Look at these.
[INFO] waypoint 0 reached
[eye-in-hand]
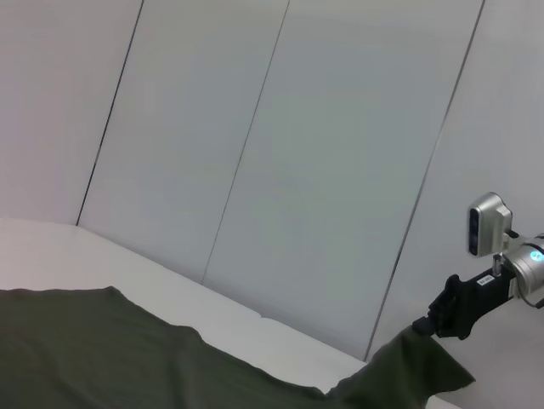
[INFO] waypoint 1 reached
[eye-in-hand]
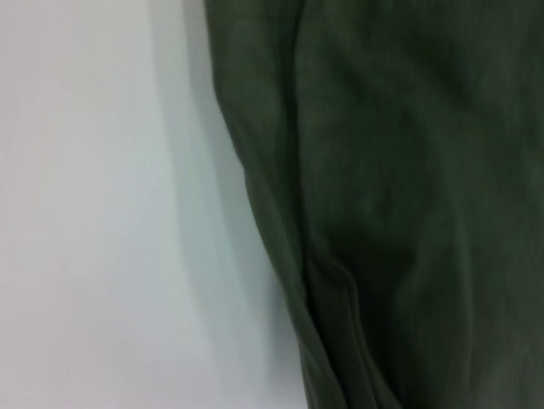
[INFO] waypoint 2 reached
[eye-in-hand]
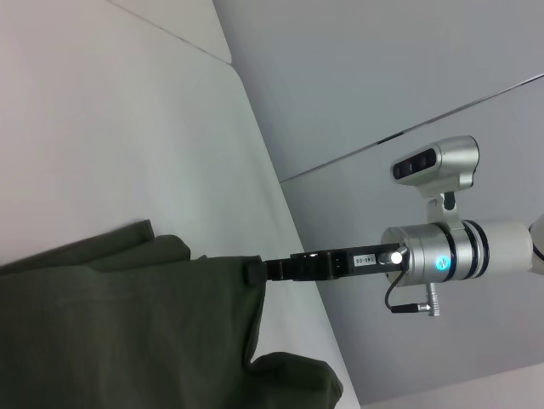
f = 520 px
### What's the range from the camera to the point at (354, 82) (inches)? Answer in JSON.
{"answer_in": 31.0}

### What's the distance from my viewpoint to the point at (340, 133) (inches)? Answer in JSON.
{"answer_in": 31.7}

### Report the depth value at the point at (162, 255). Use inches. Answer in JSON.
{"answer_in": 16.7}

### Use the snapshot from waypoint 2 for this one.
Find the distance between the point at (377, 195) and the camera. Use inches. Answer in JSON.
{"answer_in": 31.4}

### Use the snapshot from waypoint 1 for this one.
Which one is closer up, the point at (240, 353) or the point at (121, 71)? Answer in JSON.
{"answer": "point at (121, 71)"}

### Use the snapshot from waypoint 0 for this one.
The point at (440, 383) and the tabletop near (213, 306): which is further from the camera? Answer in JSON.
{"answer": "tabletop near (213, 306)"}

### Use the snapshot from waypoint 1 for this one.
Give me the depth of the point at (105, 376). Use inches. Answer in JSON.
{"answer_in": 6.6}

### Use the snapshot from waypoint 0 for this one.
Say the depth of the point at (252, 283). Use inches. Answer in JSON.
{"answer_in": 40.8}

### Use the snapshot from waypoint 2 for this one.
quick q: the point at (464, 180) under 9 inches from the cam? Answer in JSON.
{"answer": false}

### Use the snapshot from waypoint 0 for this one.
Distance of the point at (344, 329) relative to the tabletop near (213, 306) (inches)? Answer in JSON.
{"answer_in": 9.5}

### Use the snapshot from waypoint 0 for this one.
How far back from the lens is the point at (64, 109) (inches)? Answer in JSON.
{"answer_in": 44.0}

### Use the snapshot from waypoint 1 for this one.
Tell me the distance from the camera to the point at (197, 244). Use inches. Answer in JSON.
{"answer_in": 6.9}

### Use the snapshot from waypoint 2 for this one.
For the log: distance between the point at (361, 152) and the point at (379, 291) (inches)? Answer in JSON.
{"answer_in": 8.6}

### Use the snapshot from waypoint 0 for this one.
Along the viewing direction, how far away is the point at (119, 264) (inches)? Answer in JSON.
{"answer_in": 40.2}

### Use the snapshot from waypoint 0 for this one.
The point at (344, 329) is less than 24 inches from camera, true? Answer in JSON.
{"answer": false}

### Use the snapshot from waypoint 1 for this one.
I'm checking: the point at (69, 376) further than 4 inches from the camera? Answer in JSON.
{"answer": true}

